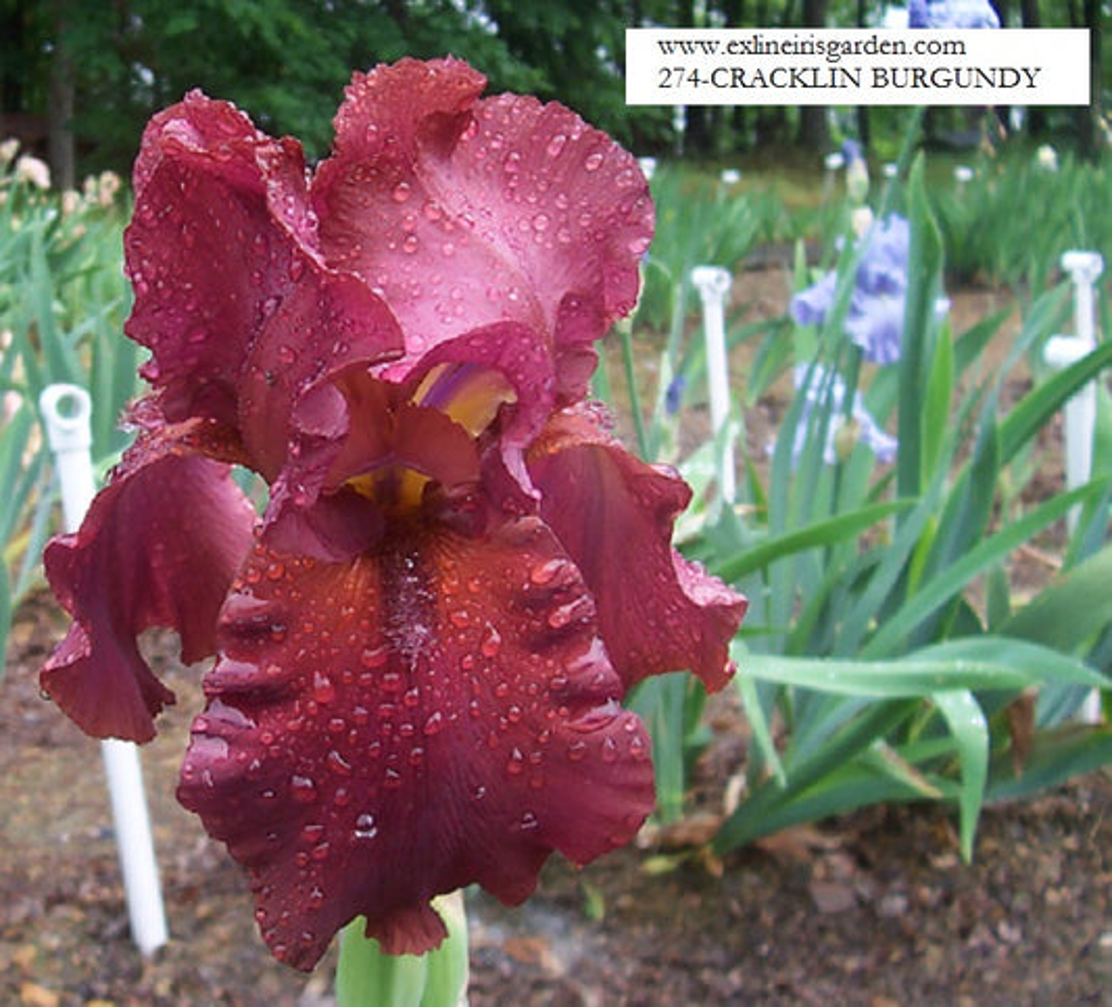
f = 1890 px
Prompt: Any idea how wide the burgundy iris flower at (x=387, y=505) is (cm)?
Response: 11 cm, roughly.

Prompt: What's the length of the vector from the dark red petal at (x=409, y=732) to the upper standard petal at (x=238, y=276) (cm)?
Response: Roughly 9 cm in a straight line.

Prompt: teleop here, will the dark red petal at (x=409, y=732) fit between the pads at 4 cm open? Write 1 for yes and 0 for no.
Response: 0

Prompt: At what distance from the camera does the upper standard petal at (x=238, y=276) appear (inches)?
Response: About 13 in.

